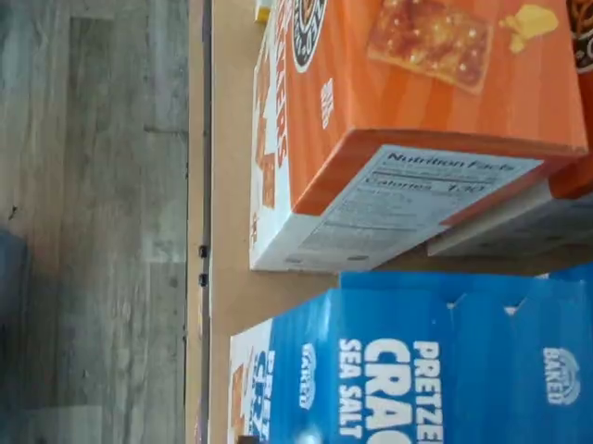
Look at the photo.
depth from camera for point 196,199
Give it in mm.
Answer:
About 1020 mm
Which one's further back, point 481,59 or point 203,425?
Answer:
Point 203,425
Which sits further from the lens, point 298,179 or point 281,98?
Answer:
Point 281,98
what depth is point 518,349 at
Give it in mm.
Answer:
About 135 mm
